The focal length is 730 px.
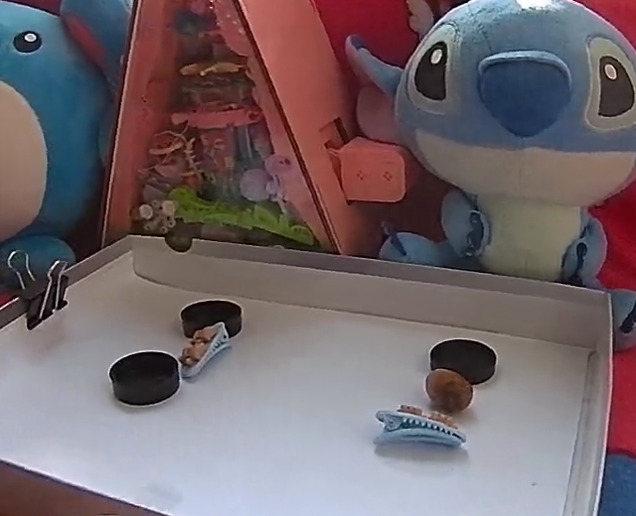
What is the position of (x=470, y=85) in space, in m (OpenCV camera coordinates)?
(0.079, -0.090, 0.373)

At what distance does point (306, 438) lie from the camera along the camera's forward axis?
31.5 centimetres

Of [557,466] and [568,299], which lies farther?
[568,299]

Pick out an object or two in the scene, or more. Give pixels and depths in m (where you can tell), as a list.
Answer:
- shallow white box (594,418)
- brown stone (450,390): 0.325 m

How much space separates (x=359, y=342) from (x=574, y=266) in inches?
4.92

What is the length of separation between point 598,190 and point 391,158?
4.84 inches

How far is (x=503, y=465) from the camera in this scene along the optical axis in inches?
11.52

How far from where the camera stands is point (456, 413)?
330mm

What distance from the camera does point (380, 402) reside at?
341 millimetres

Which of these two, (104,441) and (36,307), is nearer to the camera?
(104,441)

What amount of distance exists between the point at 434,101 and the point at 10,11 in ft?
0.98

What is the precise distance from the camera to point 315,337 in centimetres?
39.8

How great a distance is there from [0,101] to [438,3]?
0.958 ft

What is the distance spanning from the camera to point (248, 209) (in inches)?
17.93

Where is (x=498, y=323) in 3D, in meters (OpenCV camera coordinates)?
(0.098, 0.034, 0.394)

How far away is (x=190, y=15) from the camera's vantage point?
16.70 inches

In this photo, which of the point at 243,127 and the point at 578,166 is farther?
the point at 243,127

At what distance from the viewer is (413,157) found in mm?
437
